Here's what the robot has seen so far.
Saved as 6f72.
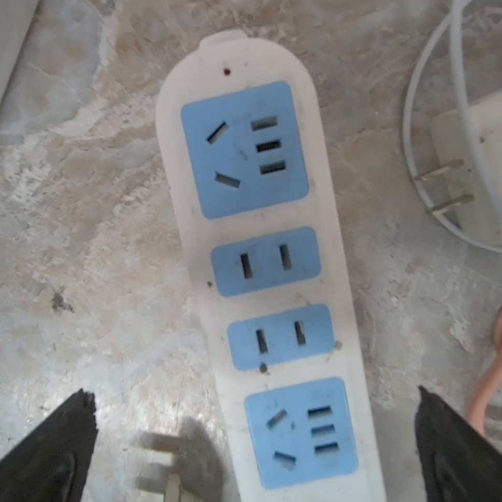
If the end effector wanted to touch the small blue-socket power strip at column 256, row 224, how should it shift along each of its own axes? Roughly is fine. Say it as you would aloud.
zero centimetres to the right, three centimetres up and four centimetres forward

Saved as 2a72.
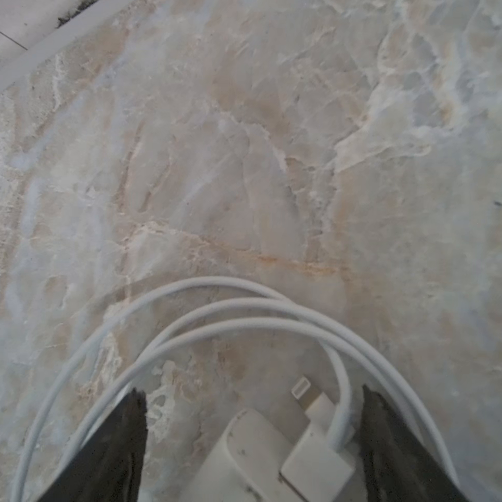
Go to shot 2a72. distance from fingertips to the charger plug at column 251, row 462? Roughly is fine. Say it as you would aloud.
one centimetre

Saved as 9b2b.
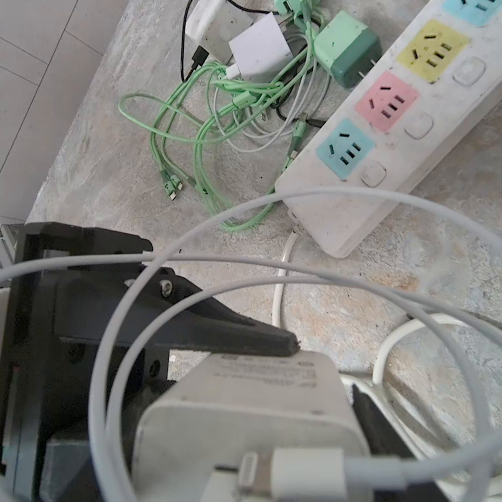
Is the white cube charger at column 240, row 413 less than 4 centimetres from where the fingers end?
yes

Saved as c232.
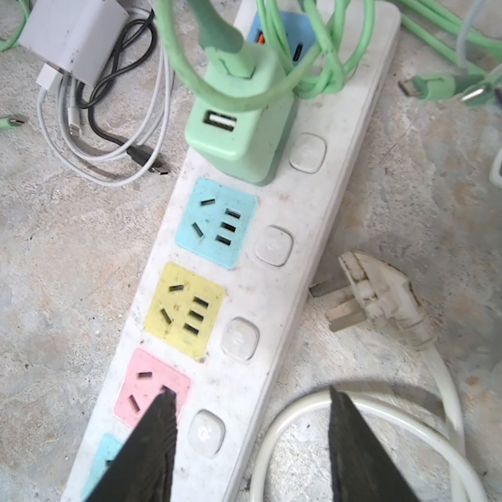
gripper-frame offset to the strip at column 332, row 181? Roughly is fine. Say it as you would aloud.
four centimetres to the right, three centimetres up and eight centimetres forward

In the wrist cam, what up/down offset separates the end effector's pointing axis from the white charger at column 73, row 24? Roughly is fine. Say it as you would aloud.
nine centimetres up

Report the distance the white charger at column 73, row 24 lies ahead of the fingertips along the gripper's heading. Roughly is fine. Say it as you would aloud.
seventeen centimetres

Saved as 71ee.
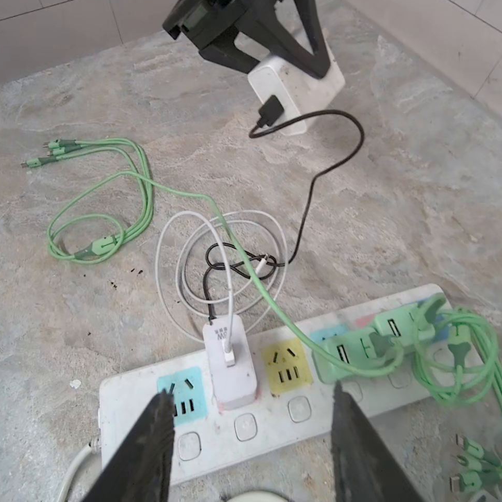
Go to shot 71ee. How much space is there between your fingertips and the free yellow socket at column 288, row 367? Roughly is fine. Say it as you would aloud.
twenty centimetres

